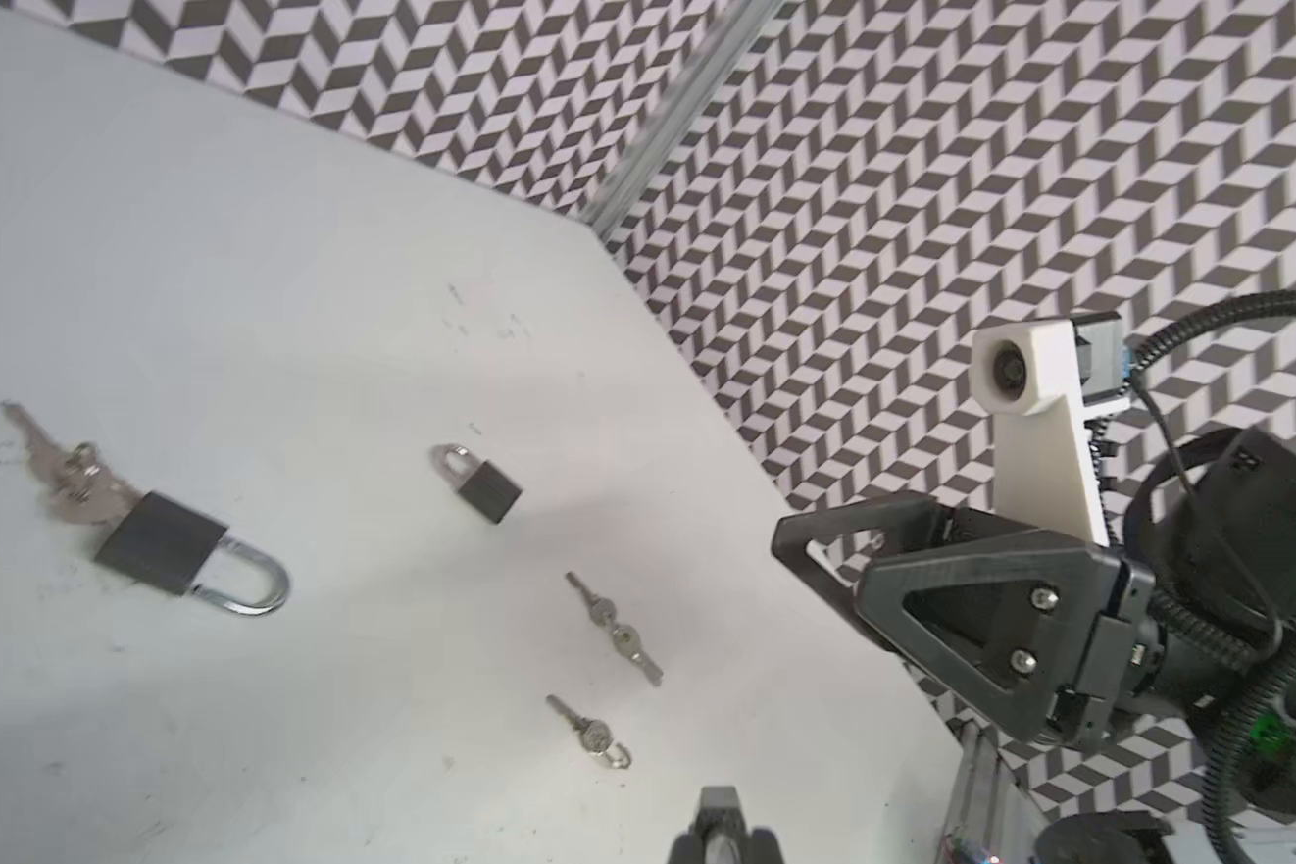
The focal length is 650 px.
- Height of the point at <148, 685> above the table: 0.0 centimeters
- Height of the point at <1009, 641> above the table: 20.2 centimeters
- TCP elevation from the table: 18.8 centimeters
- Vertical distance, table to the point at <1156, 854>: 14.8 centimeters
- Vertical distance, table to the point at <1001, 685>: 19.2 centimeters
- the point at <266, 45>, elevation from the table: 2.3 centimeters
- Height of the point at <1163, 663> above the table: 23.1 centimeters
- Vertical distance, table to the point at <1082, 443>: 25.8 centimeters
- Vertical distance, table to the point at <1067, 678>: 21.1 centimeters
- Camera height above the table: 26.0 centimeters
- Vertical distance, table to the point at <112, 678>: 0.0 centimeters
